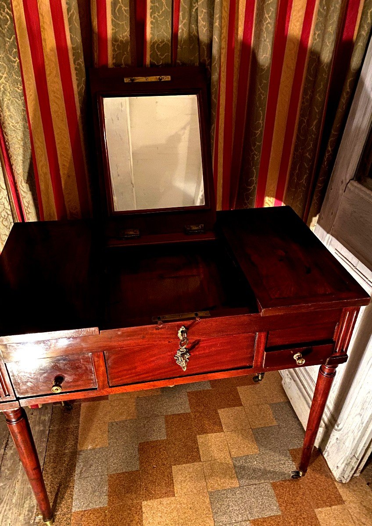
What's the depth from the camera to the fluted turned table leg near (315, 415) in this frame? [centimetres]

155 centimeters

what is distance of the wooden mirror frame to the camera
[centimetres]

143 centimeters

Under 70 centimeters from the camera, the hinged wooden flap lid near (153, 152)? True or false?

False

